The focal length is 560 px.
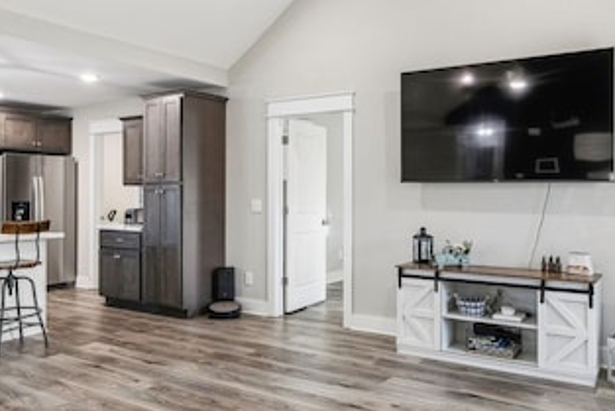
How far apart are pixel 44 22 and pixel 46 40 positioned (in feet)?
0.46

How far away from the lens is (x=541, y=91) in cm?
411

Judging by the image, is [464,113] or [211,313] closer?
[464,113]

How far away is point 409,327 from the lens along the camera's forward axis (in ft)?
14.7

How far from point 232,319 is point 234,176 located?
1.57m

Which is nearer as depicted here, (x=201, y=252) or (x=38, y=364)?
(x=38, y=364)

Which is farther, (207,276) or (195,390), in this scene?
(207,276)

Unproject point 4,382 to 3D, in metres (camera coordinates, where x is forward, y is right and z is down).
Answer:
(3.99, -2.07, 1.22)

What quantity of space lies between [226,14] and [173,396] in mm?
3595

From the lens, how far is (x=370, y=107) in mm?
5187

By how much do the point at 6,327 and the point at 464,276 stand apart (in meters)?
4.01

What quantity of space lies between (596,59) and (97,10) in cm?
397

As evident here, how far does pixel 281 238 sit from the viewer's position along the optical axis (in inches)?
235

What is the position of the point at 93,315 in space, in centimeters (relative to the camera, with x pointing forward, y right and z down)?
(617, -228, 118)

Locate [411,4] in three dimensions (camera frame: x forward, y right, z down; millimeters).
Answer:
(4964, 944, -1788)

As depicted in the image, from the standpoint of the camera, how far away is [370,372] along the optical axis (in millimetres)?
4080

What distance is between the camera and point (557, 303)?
3.78m

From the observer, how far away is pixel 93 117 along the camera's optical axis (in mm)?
7908

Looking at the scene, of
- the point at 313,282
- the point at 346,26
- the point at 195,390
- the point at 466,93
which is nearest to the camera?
the point at 195,390

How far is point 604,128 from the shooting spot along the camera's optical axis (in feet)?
12.7

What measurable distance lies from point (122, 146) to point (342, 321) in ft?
12.7

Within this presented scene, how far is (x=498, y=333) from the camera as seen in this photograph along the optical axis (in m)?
4.31

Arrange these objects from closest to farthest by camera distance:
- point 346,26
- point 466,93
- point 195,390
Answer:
point 195,390 < point 466,93 < point 346,26
